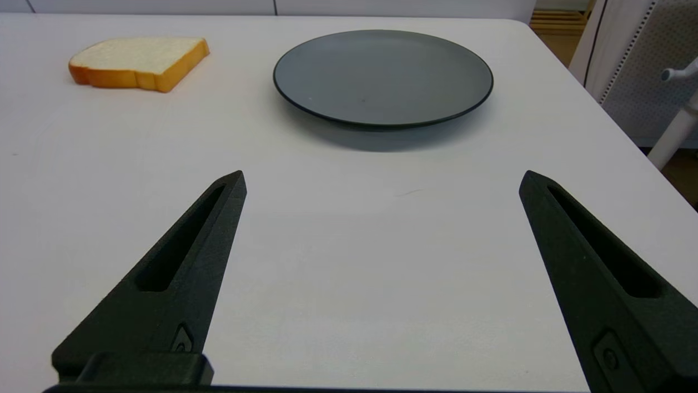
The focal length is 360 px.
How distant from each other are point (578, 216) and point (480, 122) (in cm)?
30.2

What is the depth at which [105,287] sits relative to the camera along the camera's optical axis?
23.1 centimetres

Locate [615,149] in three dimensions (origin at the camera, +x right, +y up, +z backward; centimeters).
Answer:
(26.7, 4.7, -36.7)

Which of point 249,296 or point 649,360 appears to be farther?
point 249,296

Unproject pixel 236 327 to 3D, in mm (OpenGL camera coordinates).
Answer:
(-72, -84, -220)

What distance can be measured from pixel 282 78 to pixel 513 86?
0.28m

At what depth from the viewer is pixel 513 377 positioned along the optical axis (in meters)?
0.21

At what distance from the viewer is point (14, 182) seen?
29.8cm

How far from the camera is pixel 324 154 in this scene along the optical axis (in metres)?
0.34

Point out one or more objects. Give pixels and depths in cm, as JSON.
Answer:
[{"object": "bread slice", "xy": [139, 63], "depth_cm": 42.2}, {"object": "dark grey plate", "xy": [382, 76], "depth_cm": 43.1}]

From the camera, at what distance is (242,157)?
1.102ft

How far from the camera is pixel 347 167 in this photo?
0.33m

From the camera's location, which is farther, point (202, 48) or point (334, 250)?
point (202, 48)

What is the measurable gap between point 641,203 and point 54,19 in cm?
92.0

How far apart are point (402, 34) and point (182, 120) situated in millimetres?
311

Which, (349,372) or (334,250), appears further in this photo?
(334,250)

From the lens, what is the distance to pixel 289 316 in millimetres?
228

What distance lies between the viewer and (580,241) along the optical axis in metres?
0.10
